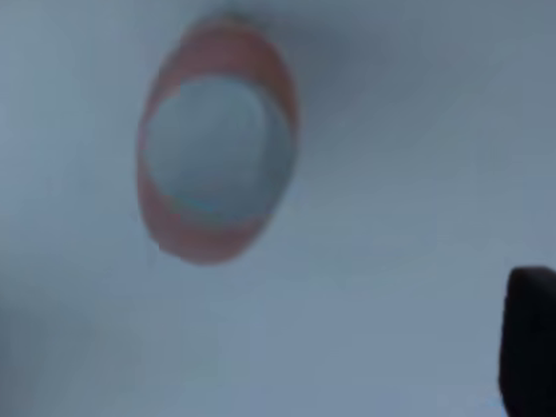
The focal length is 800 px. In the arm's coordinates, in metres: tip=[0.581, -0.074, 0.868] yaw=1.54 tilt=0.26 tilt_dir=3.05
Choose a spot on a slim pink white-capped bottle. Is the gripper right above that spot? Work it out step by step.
Slim pink white-capped bottle: at (221, 119)
Spot straight below the gripper: (196, 221)
Gap right in the picture ≈ 0.005 m
Gap up in the picture ≈ 0.023 m
Picture right, in the arm's axes = (cos(yaw), sin(yaw)) = (cos(1.54), sin(1.54)) = (0.031, 1.000)
Picture up, in the arm's axes = (-sin(yaw), cos(yaw)) = (-1.000, 0.031)
Move = gap right × picture right + gap up × picture up = 0.005 × (0.031, 1.000) + 0.023 × (-1.000, 0.031) = (-0.023, 0.006) m
New position = tip + move = (0.581, -0.074) + (-0.023, 0.006) = (0.558, -0.068) m
Length of the move = √((-0.023)² + 0.006²) = 0.024 m
Lined up (within 0.02 m)? 0.024 ≥ 0.02, so no
